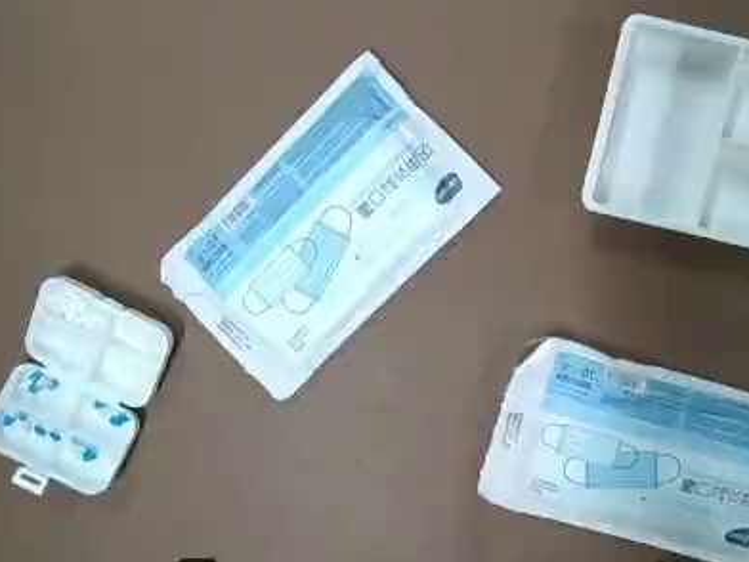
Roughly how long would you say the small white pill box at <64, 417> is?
176 millimeters
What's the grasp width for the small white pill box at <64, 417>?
108 millimeters
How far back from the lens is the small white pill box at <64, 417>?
601 millimeters
